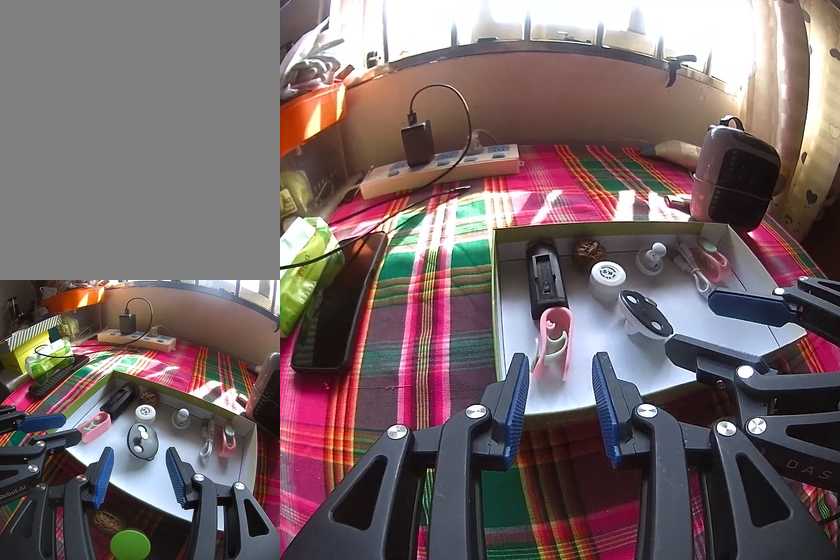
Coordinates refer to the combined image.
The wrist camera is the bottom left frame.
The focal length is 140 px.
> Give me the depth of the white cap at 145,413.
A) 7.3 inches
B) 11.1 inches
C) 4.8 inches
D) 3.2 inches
A
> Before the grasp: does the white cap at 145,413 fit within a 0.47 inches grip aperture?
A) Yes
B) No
B
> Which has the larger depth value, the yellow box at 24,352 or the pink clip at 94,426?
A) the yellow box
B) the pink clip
A
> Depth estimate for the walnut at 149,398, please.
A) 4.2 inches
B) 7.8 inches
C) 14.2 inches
B
